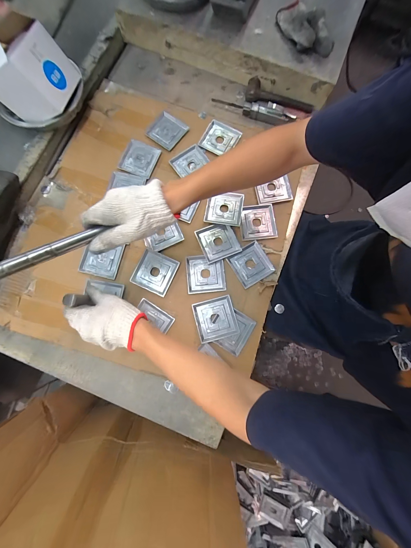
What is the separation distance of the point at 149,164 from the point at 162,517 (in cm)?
75.8

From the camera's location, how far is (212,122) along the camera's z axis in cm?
55.0

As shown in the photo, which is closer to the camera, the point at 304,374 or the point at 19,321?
the point at 19,321

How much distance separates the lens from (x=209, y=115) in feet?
1.820

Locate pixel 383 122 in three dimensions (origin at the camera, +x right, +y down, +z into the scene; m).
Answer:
(0.204, -0.173, 0.233)

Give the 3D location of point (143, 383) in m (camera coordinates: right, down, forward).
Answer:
(-0.138, 0.244, 0.452)

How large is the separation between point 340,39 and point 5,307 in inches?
40.78

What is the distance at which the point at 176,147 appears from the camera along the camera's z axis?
1.776 feet

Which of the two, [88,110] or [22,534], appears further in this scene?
[88,110]

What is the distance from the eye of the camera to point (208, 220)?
500mm

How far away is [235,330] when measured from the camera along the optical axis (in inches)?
18.21

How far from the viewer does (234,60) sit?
51.2 cm

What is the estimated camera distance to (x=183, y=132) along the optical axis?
1.804ft

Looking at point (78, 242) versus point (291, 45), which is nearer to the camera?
point (78, 242)

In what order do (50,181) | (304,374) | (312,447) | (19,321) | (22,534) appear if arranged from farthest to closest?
(304,374) → (50,181) → (19,321) → (22,534) → (312,447)

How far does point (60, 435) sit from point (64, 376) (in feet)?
0.632

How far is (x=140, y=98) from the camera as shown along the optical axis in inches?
22.77

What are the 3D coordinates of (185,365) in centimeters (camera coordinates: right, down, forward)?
(-3.1, 14.1, 31.5)

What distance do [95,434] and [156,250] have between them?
1.638 feet

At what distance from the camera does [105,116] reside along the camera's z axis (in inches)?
21.85

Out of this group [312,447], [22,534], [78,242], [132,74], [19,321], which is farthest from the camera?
[132,74]

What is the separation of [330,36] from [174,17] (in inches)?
15.56

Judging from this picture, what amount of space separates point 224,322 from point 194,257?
0.552ft
